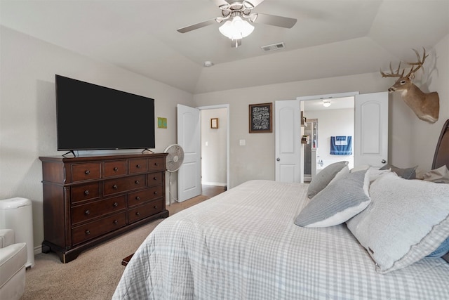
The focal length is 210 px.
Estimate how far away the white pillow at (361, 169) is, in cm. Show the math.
Edge pixels: (350, 170), (371, 166)
Real size ≈ 19.2 cm
Size in pixels = sqrt((371 - 350)^2 + (170 - 166)^2) = 21 px
Depth = focal length * real size / size in pixels = 210 * 19.2 / 21 = 192.0 cm
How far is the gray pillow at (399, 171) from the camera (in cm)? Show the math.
Edge pixels: (379, 169), (416, 172)
Real size ≈ 29.5 cm
Size in pixels = sqrt((416 - 379)^2 + (172 - 169)^2) = 37 px
Depth = focal length * real size / size in pixels = 210 * 29.5 / 37 = 167.4 cm
